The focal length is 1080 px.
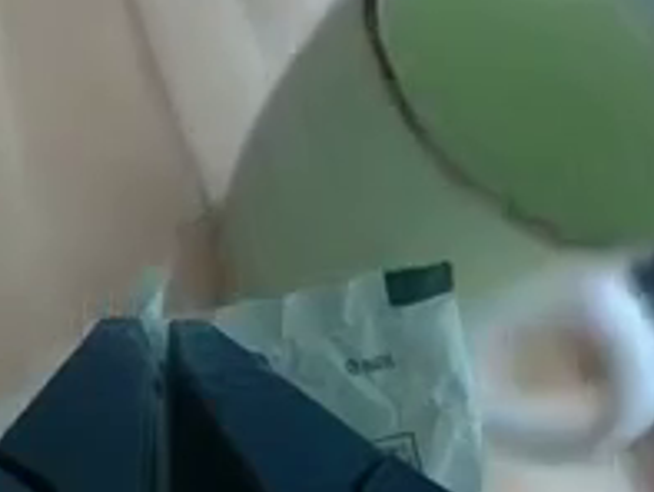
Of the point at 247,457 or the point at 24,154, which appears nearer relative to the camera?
the point at 247,457

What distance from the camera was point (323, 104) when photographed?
0.783 feet

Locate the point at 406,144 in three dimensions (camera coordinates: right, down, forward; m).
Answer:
(0.015, -0.020, 0.221)

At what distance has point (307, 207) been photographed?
0.249 meters

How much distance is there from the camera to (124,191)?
30.2cm

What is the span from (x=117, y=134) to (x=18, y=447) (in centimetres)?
24.1

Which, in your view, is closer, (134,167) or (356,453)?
(356,453)

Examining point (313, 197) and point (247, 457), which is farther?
point (313, 197)

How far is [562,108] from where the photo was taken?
11.16 inches

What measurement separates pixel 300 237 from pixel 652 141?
0.083 m

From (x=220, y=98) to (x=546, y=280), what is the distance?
137 mm

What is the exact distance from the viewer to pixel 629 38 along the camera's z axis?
0.897 ft

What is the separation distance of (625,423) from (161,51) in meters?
0.170

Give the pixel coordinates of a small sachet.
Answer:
[390,373]

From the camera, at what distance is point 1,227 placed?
0.276 metres

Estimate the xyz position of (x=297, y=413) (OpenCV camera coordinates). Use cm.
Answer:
(-0.3, 1.3, 8.7)

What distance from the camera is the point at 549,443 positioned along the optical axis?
267mm

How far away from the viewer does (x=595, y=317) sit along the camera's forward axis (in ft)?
0.819
